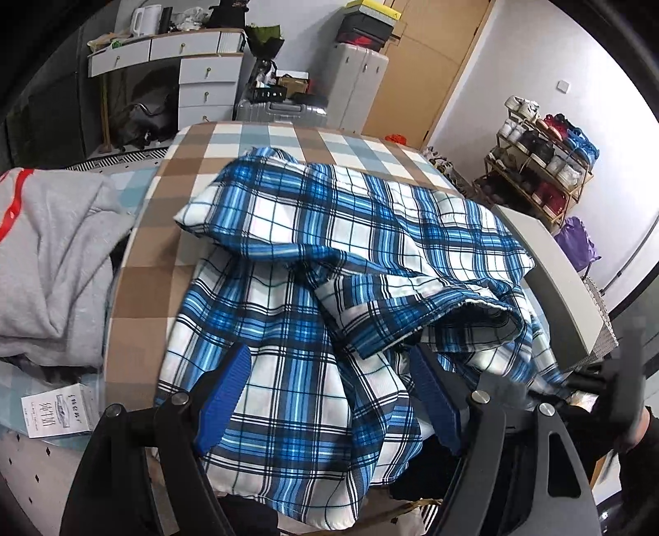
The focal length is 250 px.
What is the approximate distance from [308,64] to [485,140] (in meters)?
1.355

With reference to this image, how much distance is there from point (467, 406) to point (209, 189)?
237 mm

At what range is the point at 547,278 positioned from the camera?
15.72 inches

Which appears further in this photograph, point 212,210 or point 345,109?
point 345,109

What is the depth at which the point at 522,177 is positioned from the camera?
1042 mm

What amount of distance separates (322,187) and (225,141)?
27.2 centimetres

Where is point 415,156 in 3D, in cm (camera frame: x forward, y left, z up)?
(58.6, -22.9, 33.2)

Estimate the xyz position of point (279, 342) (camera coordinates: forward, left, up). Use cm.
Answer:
(18.1, 3.7, -4.5)

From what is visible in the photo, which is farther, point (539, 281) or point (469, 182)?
point (469, 182)

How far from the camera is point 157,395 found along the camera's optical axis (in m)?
0.136

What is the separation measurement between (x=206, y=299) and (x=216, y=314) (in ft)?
0.053

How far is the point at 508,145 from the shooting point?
1.089 m

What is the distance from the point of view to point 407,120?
174.0 cm

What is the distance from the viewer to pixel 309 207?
227 millimetres

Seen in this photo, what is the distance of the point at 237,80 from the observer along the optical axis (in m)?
0.884

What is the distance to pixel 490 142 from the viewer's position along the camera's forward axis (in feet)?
4.437

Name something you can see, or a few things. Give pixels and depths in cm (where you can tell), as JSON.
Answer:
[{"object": "small white box", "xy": [58, 408]}, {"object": "checked tabletop", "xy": [264, 140], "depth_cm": 40.5}]

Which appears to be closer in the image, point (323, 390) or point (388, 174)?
point (323, 390)
